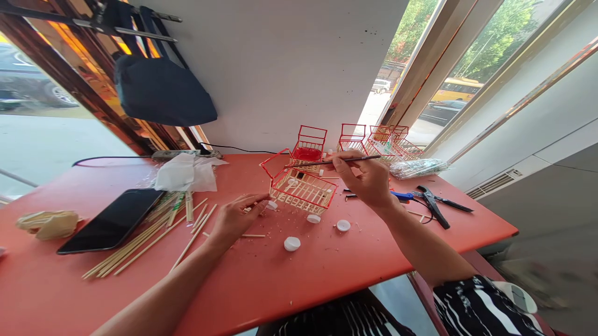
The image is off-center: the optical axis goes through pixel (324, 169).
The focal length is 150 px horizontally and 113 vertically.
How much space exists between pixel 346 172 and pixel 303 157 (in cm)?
35.6

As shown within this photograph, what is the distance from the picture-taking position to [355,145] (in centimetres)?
62.3

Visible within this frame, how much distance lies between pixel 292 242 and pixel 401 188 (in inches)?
16.51

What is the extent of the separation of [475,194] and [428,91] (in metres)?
0.567

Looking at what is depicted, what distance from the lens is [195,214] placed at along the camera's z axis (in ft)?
1.140

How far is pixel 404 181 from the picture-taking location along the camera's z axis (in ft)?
1.866

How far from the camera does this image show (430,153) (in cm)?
121.7

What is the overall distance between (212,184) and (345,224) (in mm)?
374

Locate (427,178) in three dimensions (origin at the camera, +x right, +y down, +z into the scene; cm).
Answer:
(41.6, 4.7, 60.4)

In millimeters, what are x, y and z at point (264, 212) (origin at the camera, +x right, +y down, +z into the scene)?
(-151, 142, 370)

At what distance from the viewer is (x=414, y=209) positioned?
448 mm

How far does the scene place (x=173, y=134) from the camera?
48.9 cm

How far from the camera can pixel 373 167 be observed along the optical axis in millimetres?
210

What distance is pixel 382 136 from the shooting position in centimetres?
77.6

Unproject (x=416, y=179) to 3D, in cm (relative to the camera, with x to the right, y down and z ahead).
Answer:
(36.4, 4.9, 59.1)

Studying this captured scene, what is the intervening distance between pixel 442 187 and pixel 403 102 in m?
0.560

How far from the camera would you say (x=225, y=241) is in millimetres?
255

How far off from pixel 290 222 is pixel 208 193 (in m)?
0.255
